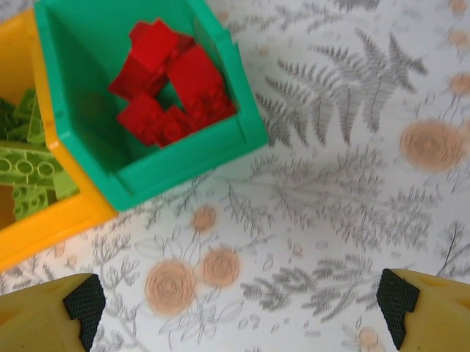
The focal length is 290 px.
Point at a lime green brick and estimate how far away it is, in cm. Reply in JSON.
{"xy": [28, 165], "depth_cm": 22.8}
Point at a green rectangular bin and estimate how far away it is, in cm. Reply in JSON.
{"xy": [84, 33], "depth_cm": 25.6}
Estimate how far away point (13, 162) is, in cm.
22.5
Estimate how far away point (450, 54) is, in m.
0.224
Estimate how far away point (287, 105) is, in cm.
24.0
